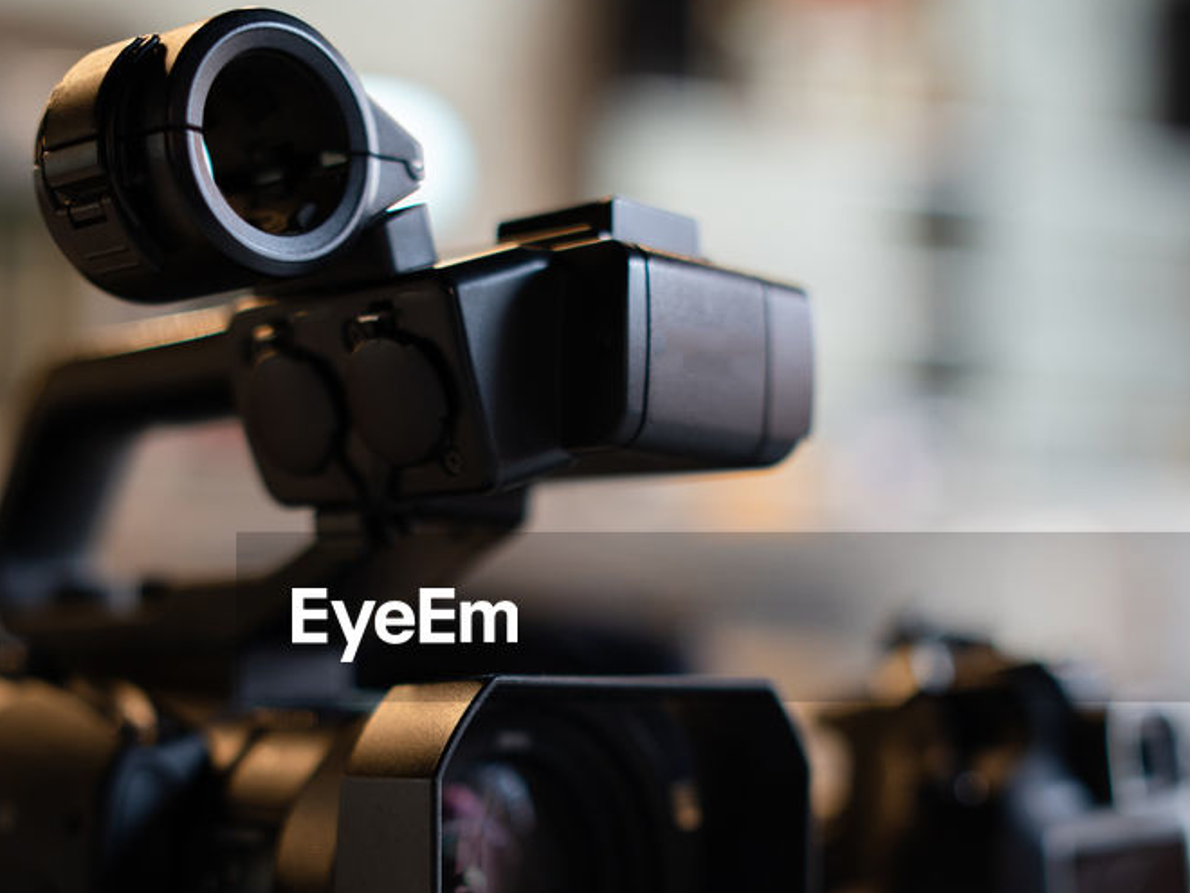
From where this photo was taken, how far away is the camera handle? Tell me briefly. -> Close to 49.3 centimeters.
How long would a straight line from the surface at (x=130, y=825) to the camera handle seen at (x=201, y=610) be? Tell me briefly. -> ~4.7 centimeters
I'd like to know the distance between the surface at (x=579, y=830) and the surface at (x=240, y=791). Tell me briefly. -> 6.1 centimeters or so.
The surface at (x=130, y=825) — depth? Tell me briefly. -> Roughly 46.4 centimeters.
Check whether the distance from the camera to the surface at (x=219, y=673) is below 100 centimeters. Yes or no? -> Yes.
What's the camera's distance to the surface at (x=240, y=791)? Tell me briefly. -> The depth is 46.8 centimeters.
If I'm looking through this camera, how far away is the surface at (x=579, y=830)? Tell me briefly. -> 48.1 centimeters or so.
